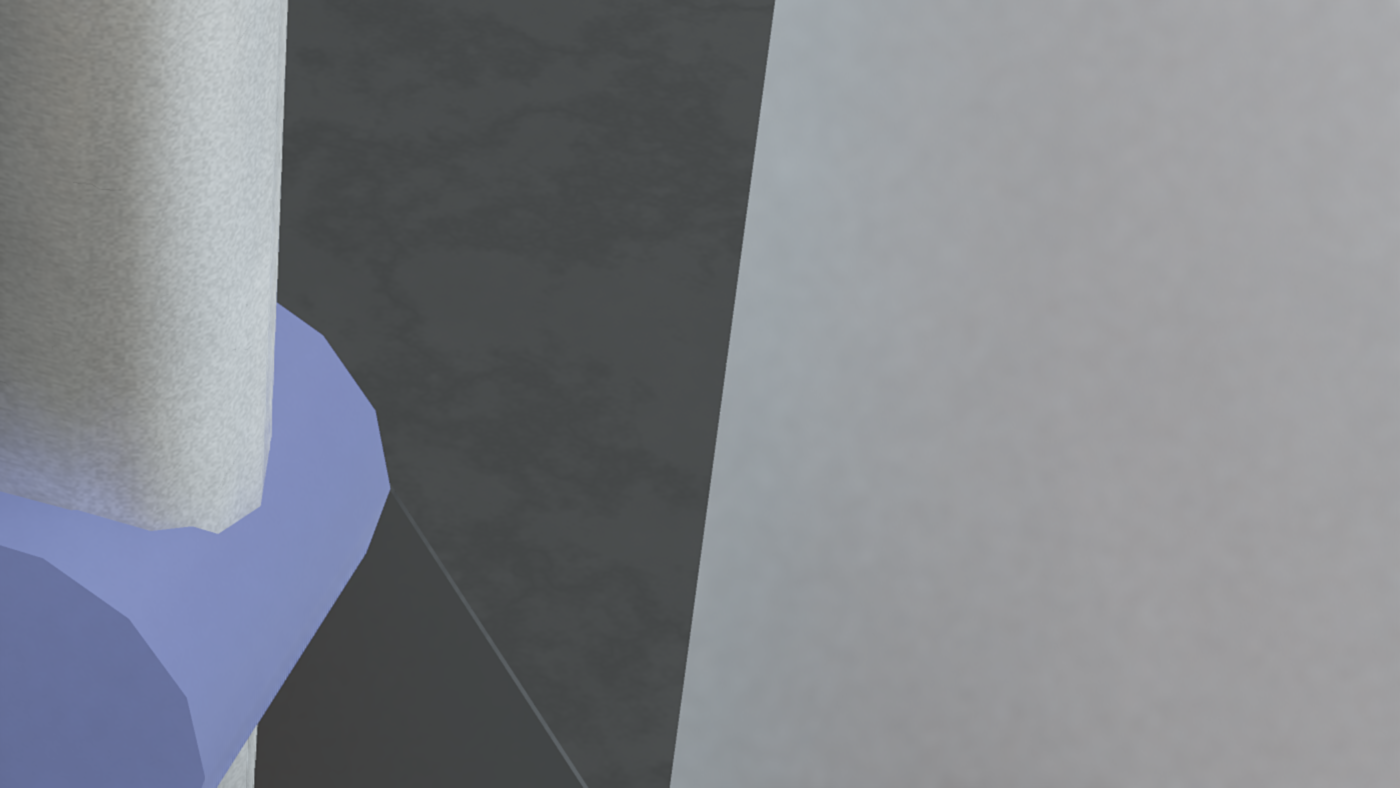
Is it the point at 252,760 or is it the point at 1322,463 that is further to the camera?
the point at 1322,463

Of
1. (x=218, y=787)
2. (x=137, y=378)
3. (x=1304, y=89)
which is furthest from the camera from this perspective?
(x=1304, y=89)

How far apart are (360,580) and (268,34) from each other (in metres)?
0.353

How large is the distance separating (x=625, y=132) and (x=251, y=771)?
6.442 ft

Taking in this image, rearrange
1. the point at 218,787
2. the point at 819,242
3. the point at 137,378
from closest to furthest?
the point at 137,378
the point at 218,787
the point at 819,242

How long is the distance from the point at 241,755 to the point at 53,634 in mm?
62

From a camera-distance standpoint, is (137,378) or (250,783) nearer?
(137,378)

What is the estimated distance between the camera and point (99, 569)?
708mm

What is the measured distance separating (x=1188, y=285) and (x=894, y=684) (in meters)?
0.204

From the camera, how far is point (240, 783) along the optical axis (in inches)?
30.32

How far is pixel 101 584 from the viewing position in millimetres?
707

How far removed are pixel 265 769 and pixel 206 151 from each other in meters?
0.314

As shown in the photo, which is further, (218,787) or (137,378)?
(218,787)

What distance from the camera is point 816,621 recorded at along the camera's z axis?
124.4cm

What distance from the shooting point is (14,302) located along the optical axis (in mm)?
692

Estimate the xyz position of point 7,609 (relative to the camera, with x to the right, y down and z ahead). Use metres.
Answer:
(-0.101, 0.031, 0.713)

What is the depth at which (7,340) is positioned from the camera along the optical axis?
2.286 feet

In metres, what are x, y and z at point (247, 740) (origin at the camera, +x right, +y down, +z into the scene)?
(-0.071, 0.054, 0.766)

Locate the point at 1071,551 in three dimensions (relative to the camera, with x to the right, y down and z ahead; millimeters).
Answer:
(84, 36, 1111)

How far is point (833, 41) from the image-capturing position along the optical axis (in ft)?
3.825

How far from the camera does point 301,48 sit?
2.764m

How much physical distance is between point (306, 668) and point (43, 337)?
31.2 centimetres

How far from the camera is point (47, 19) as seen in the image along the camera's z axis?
2.167 ft
